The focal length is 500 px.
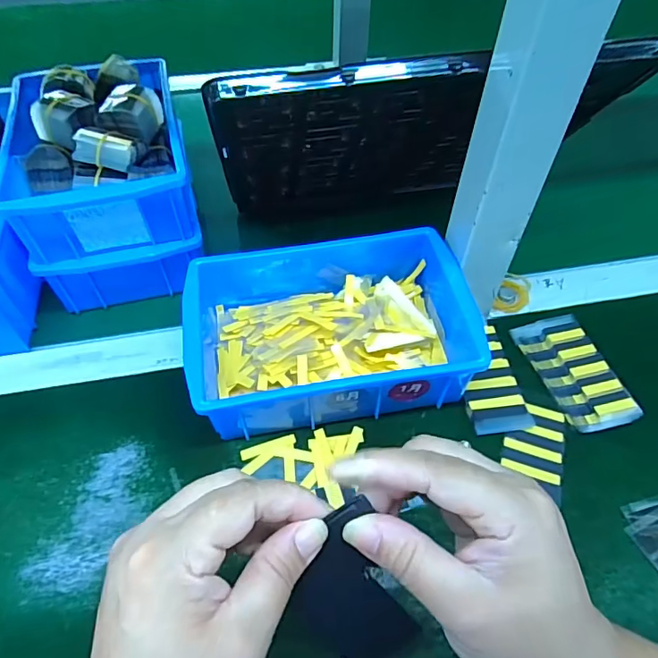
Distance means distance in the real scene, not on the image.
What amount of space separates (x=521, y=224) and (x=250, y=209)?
0.903 ft

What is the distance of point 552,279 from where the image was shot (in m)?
0.46

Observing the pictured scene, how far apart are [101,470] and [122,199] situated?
19.3 centimetres

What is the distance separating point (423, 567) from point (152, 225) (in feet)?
1.02

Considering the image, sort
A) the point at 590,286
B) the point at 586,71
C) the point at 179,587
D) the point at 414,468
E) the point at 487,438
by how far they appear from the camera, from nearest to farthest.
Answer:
the point at 179,587
the point at 414,468
the point at 586,71
the point at 487,438
the point at 590,286

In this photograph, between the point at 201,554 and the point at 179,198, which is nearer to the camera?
the point at 201,554

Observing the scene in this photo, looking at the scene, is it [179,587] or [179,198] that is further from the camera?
[179,198]

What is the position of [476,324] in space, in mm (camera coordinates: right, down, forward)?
(101, -3, 344)

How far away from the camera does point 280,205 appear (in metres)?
0.52

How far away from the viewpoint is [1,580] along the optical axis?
30.3 cm

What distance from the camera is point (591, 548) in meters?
0.32

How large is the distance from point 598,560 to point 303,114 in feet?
1.13

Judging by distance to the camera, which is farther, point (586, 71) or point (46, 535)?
point (46, 535)

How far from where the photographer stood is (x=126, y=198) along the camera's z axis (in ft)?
1.19

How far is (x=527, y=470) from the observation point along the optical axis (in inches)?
13.72

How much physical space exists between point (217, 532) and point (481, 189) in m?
0.26

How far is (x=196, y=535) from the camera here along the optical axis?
0.17 meters

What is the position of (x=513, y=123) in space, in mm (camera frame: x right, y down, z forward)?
(105, -116, 283)

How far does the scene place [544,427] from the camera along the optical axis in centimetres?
36.9

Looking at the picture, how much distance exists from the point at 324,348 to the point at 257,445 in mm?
87

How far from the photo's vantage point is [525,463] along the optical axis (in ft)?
1.16

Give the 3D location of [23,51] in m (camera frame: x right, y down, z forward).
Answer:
(-0.509, -0.463, 0.832)

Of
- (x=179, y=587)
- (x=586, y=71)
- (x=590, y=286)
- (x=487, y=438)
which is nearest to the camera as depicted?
(x=179, y=587)
